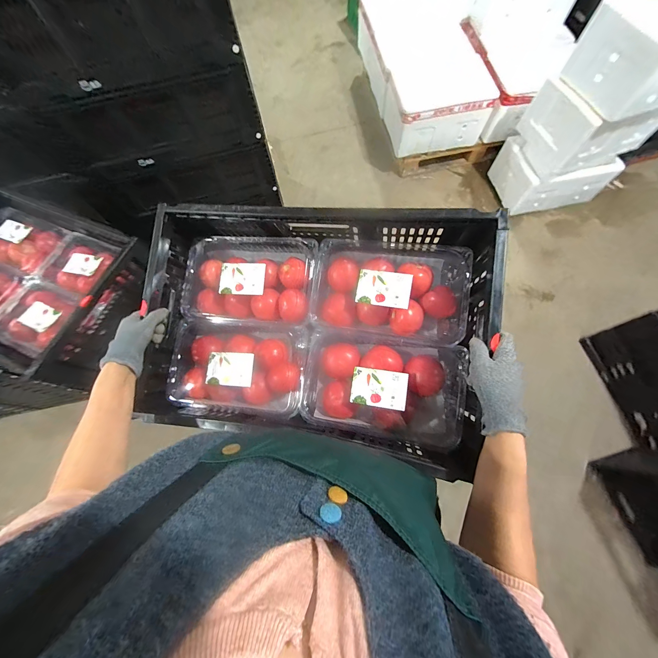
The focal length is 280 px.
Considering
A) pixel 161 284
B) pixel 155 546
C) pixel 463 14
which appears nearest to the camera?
pixel 155 546

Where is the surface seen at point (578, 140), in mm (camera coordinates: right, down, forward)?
(1180, -892, 1323)

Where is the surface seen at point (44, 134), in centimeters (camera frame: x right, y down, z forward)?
(-83.7, -57.2, 82.5)

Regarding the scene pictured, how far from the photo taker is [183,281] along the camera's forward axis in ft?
1.883

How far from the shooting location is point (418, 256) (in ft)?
1.753

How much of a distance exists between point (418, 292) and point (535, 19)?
2337 mm

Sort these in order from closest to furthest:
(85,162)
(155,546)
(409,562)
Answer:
(155,546), (409,562), (85,162)

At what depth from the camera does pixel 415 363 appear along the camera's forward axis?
497mm

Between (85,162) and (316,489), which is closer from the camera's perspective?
(316,489)

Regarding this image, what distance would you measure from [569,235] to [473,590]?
211.7cm

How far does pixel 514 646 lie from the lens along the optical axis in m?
0.183

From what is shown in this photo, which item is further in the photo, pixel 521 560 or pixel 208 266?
pixel 208 266

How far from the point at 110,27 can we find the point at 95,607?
3.471ft

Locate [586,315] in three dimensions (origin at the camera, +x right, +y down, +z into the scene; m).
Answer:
(1.369, -0.073, 1.490)

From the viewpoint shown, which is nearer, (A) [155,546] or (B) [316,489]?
(A) [155,546]

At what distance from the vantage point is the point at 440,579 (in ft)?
0.650

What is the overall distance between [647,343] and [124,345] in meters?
1.881

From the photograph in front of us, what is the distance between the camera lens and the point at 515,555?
308mm

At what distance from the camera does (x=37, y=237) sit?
0.844m

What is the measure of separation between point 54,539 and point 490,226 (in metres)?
0.561

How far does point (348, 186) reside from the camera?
79.89 inches

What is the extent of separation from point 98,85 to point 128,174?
0.247m

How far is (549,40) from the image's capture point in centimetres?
161.2
